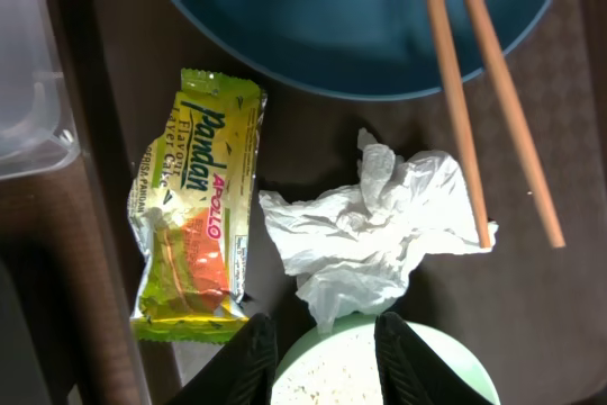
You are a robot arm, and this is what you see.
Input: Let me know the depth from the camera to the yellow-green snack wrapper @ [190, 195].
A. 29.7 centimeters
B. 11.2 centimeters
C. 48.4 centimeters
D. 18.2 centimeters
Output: D. 18.2 centimeters
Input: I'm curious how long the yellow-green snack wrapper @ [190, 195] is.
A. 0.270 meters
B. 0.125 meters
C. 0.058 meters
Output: B. 0.125 meters
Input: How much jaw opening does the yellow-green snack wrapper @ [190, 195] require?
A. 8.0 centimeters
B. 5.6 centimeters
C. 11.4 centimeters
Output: B. 5.6 centimeters
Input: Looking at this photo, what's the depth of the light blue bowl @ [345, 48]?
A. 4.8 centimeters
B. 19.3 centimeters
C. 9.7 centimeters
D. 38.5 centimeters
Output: B. 19.3 centimeters
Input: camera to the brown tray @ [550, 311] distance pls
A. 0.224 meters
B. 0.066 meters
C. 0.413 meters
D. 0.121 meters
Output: A. 0.224 meters
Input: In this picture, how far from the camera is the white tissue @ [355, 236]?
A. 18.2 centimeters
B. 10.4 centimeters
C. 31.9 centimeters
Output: A. 18.2 centimeters
